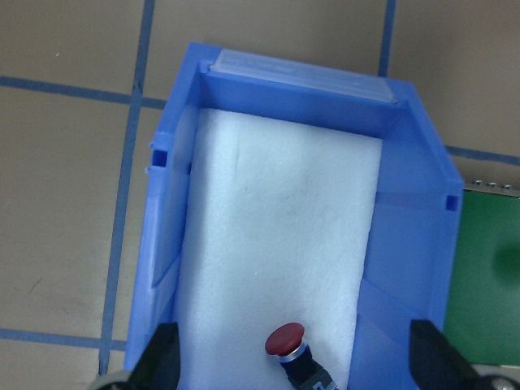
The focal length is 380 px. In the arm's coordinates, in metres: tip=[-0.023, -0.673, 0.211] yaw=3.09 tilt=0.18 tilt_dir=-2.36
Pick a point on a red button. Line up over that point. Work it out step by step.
Red button: pixel (284, 340)
Spot straight below the gripper: (253, 263)
Gap right in the image ~ 0.023 m
Gap up in the image ~ -0.062 m
Image right, in the arm's axes = (cos(yaw), sin(yaw)) = (cos(3.09), sin(3.09)) = (-0.999, 0.052)
Image up, in the arm's axes = (-sin(yaw), cos(yaw)) = (-0.052, -0.999)
Move = gap right * image right + gap up * image up = 0.023 * (-0.999, 0.052) + (-0.062) * (-0.052, -0.999) = (-0.020, 0.063) m
Goal = tip + move = (-0.023, -0.673) + (-0.020, 0.063) = (-0.043, -0.610) m
Distance to move = sqrt((-0.020)**2 + 0.063**2) = 0.066 m
Lined up before the move (within 0.02 m)? 0.066 >= 0.02, so no
